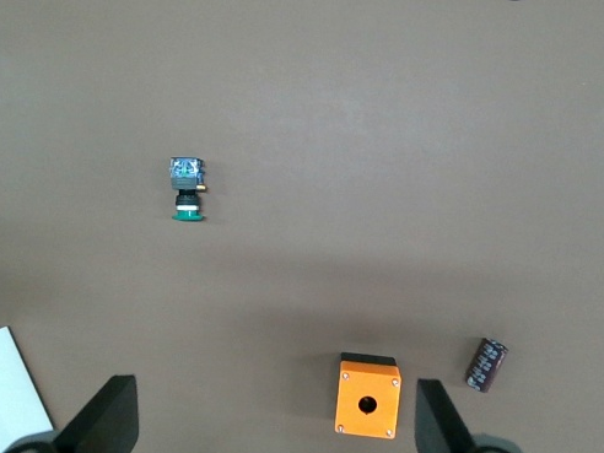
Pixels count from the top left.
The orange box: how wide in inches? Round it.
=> 3
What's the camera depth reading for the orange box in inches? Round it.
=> 22
